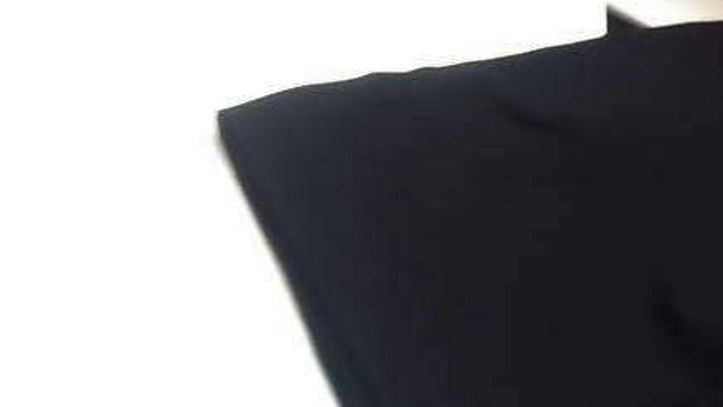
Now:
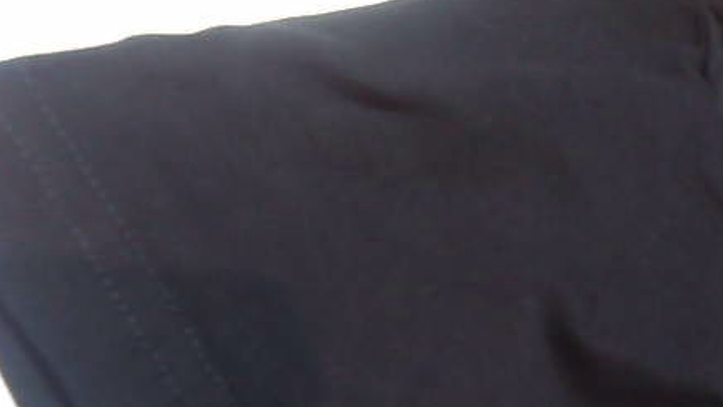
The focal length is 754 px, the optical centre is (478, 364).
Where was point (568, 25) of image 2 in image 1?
[672, 68]
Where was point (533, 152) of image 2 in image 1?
[644, 164]
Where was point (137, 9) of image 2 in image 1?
[373, 56]
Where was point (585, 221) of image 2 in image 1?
[685, 219]
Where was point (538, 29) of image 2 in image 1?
[649, 71]
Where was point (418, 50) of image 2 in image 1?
[559, 86]
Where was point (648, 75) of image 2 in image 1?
out of view
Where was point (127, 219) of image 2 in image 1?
[369, 196]
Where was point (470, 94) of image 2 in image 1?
[596, 119]
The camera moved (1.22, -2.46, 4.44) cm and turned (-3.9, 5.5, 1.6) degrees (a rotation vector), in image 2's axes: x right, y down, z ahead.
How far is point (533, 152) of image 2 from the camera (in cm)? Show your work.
In image 1: (644, 164)
Lens distortion: small
Without the rotation = (644, 164) rotated by (3.9, -5.5, -1.6) degrees = (566, 108)
Parallax in y = 108 - 152 = -44 px
Pixels from centre = 108 - 364 = -256 px
Depth = (focal length * move down - pixels from centre * move ahead) / parallax = (754 * (-2.46) - (-256) * 4.44) / (-44) = (-1854.84 - (-1136.64)) / (-44) = -718.2 / (-44) = 16.3 cm
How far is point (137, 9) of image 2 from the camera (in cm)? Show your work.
In image 1: (373, 56)
Lens distortion: small
Without the rotation = (373, 56) rotated by (3.9, -5.5, -1.6) degrees = (284, -8)
Parallax in x = 284 - 137 = 147 px
Pixels from centre = 284 - 478 = -194 px
Depth = (focal length * move right - pixels from centre * move ahead) / parallax = (754 * 1.22 - (-194) * 4.44) / 147 = (919.88 - (-861.36)) / 147 = 1781.24 / 147 = 12.1 cm
